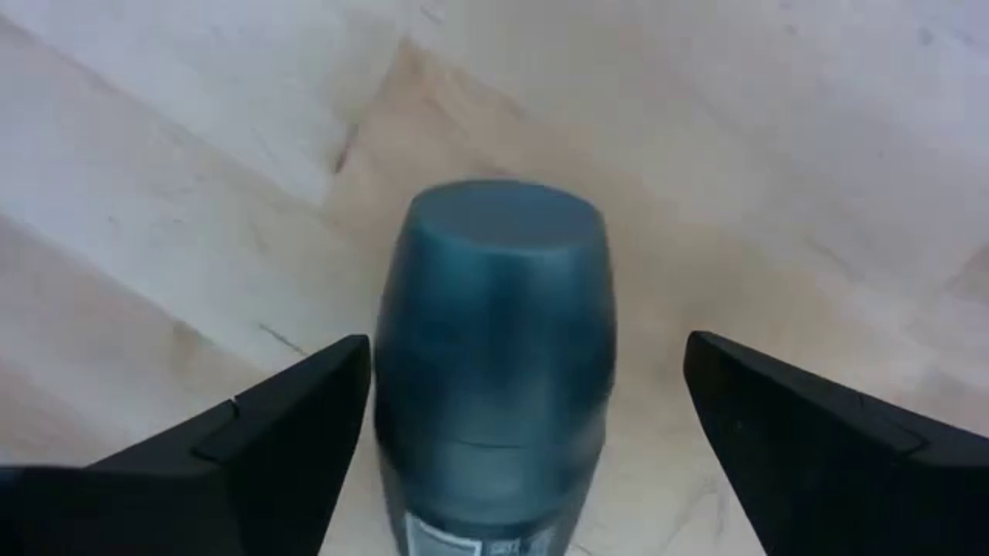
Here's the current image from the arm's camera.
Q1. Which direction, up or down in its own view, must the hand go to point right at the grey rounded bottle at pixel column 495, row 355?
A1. Up.

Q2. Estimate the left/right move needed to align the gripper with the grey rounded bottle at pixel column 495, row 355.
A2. Left: 0.010 m.

